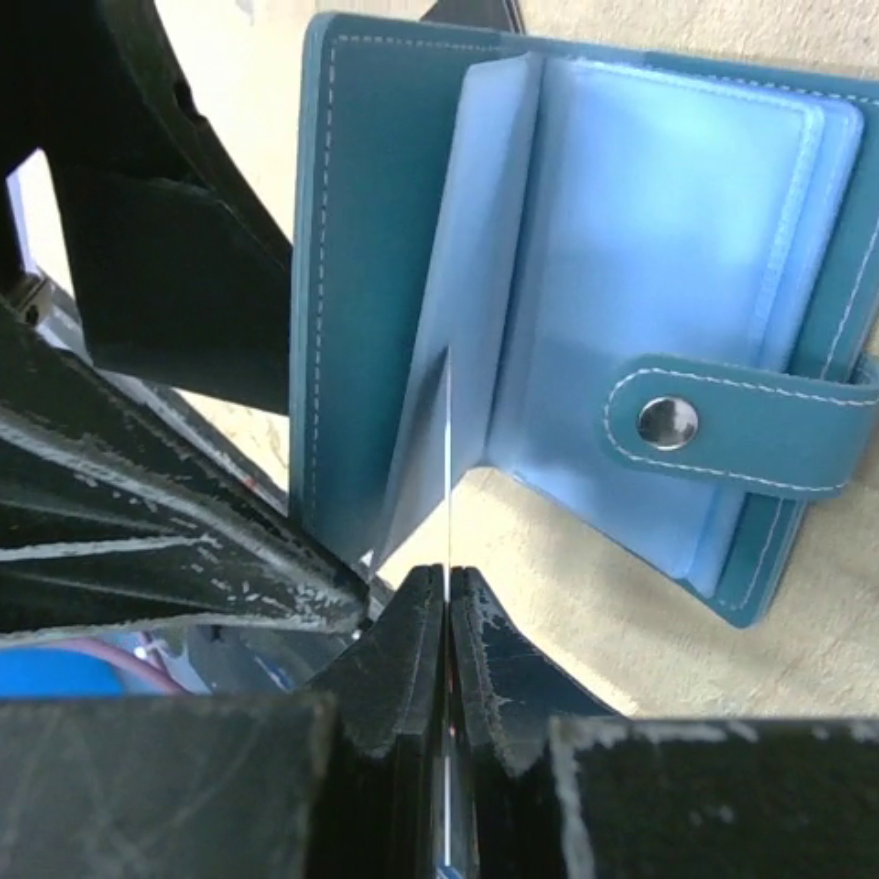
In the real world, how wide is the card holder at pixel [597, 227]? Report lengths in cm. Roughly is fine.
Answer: 10
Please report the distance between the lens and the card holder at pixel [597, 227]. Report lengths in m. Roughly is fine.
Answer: 0.16
